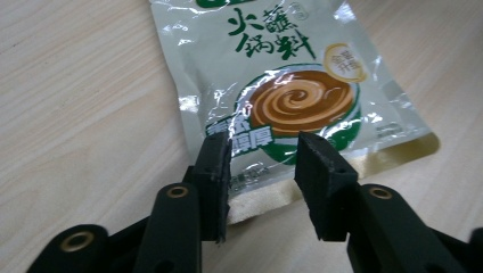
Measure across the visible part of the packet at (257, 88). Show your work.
True span: about 12.8 cm
Endpoints: (182, 115), (374, 48)
Apparent span = sqrt((374 - 182)^2 + (115 - 48)^2) = 203 px
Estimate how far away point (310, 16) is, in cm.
16.4
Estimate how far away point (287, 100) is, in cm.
13.1
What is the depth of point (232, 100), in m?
0.132
